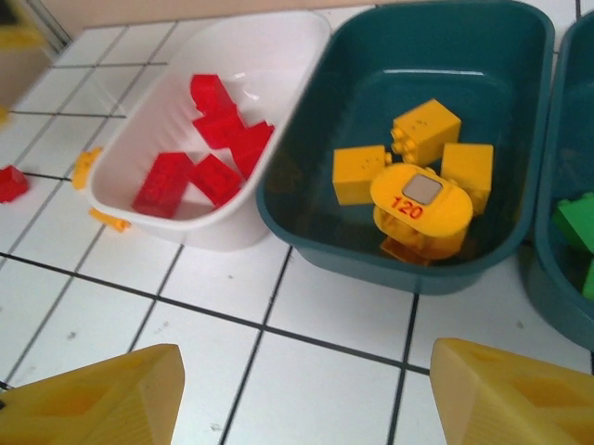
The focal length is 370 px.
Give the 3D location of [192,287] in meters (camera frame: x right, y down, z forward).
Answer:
(-0.085, 0.050, 0.298)

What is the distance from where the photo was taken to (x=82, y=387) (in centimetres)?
7.0

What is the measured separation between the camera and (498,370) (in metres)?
0.071

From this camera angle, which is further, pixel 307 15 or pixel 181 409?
pixel 307 15

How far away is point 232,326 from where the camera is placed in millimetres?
271

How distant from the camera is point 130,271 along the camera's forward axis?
323mm

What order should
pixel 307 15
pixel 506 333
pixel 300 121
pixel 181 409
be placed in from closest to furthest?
pixel 506 333 < pixel 181 409 < pixel 300 121 < pixel 307 15

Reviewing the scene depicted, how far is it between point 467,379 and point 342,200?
0.224m

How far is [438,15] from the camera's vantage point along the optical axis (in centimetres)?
30.4

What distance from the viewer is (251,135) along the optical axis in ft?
1.049

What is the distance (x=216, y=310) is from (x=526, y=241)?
0.227m

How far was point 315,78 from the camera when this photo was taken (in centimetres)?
29.0

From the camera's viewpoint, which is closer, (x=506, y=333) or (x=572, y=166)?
(x=506, y=333)

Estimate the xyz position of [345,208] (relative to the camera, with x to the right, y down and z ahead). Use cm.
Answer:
(3.9, -1.5, 29.5)

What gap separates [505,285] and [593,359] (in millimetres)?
58

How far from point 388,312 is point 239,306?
0.109 m

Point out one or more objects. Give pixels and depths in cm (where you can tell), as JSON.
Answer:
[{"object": "small loose red brick", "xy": [11, 181]}, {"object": "shallow white plastic bin", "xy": [270, 56], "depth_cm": 39.0}, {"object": "red bricks", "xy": [218, 139], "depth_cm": 35.3}]

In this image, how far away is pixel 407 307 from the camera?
246 mm
